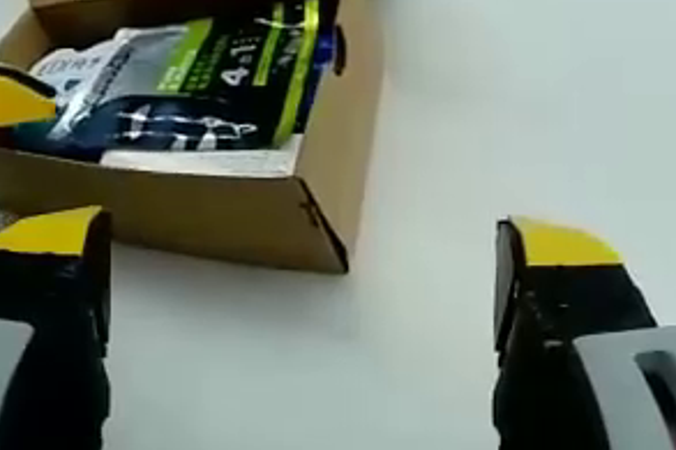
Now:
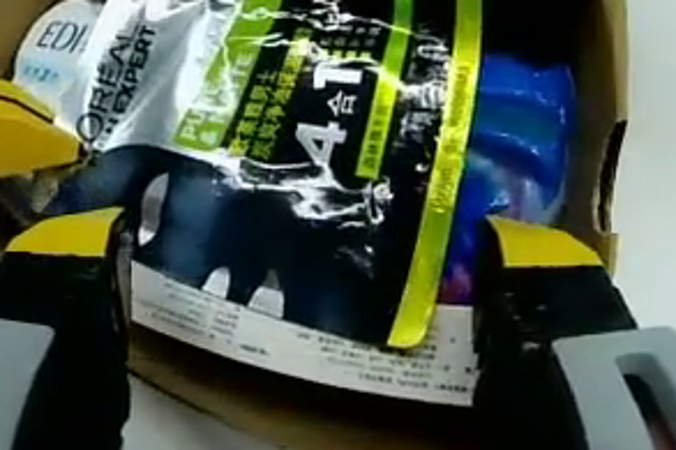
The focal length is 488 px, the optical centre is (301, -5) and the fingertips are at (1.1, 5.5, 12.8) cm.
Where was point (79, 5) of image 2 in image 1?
[67, 52]
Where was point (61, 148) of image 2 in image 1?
[43, 107]
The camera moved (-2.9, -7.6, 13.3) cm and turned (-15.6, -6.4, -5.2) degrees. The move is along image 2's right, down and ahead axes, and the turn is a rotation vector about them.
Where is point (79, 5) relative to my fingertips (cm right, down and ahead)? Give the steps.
Same point in image 1: (67, 52)
Lens distortion: large, but it mostly cancels out here
With the camera's turn undone = (67, 52) rotated by (15.6, 6.4, 5.2) degrees = (131, -100)
Disparity in y = -100 − 5 = -105 px
Pixels from centre = -100 − (-5) = -95 px
Depth = (focal length × move down − pixels from centre × move ahead) / disparity = (488 × (-7.6) − (-95) × 13.3) / (-105) = (-3708.8 − (-1263.5)) / (-105) = -2445.3 / (-105) = 23.3 cm
Right of the camera ≈ -11.4 cm
Down from the camera ≈ 0.5 cm
Offset = (right, down, depth) − fingertips = (-11.4, 0.5, 23.3) − (1.1, 5.5, 12.8) = (-12.5, -5.0, 10.5) cm
Is that point where the fingertips would close? no
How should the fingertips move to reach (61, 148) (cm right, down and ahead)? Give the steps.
Same point in image 1: (43, 107)
Lens distortion: large, but it mostly cancels out here
With the camera's turn undone = (43, 107) rotated by (15.6, 6.4, 5.2) degrees = (111, -50)
Disparity in y = -50 − 148 = -198 px
Pixels from centre = -50 − (-5) = -45 px
Depth = (focal length × move down − pixels from centre × move ahead) / disparity = (488 × (-7.6) − (-45) × 13.3) / (-198) = (-3708.8 − (-598.5)) / (-198) = -3110.3 / (-198) = 15.7 cm
Right of the camera ≈ -8.8 cm
Down from the camera ≈ 5.6 cm
Offset = (right, down, depth) − fingertips = (-8.8, 5.6, 15.7) − (1.1, 5.5, 12.8) = (-9.9, 0.1, 2.9) cm
Is that point where the fingertips would close? no
